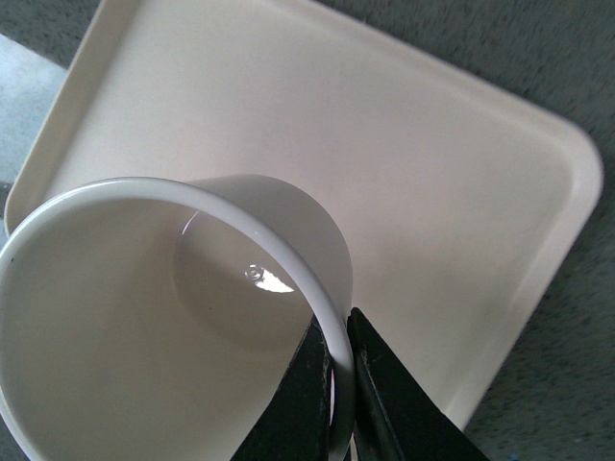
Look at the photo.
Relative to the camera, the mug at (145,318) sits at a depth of 15 cm.
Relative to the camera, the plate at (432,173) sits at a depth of 22 cm.
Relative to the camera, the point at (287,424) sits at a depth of 6 cm.
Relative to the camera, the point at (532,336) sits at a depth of 22 cm.
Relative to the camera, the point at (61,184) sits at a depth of 24 cm.
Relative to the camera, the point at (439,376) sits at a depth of 22 cm.
